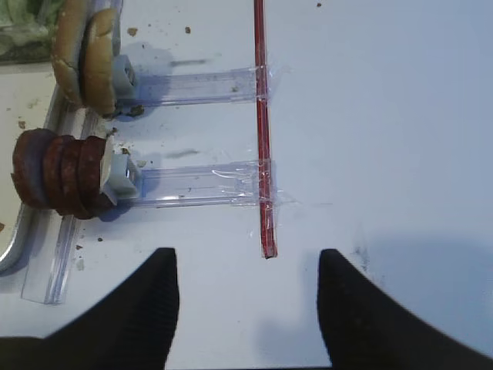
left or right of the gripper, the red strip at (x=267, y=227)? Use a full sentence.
To center on the red strip at (x=267, y=227), the arm must translate right.
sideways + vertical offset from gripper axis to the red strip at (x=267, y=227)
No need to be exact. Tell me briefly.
Go 2 cm right and 8 cm down.
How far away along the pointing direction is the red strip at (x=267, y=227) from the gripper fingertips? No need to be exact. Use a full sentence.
The approach-axis offset between the TCP and the red strip at (x=267, y=227) is 17 cm.
